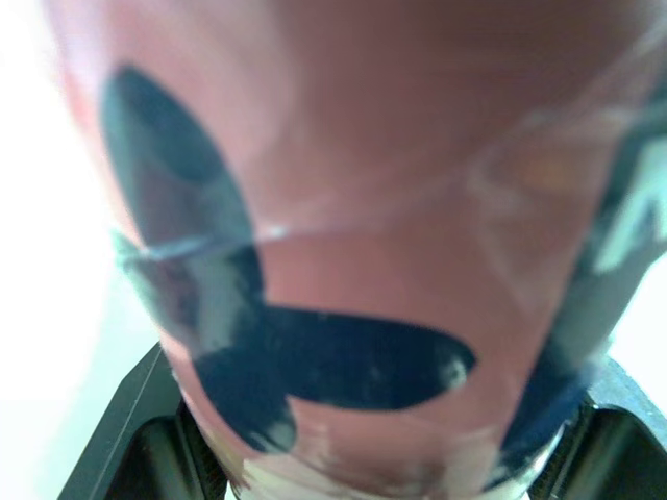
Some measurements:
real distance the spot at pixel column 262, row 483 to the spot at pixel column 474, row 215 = 51 millimeters
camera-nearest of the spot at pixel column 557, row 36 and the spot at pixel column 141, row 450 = the spot at pixel column 557, row 36
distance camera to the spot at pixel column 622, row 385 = 62 millimeters
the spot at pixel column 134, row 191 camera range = 50 millimeters
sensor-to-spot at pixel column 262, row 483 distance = 62 millimeters
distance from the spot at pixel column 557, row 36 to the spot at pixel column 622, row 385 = 53 millimeters
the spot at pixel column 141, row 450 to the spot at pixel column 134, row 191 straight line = 39 millimeters
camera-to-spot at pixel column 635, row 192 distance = 48 millimeters
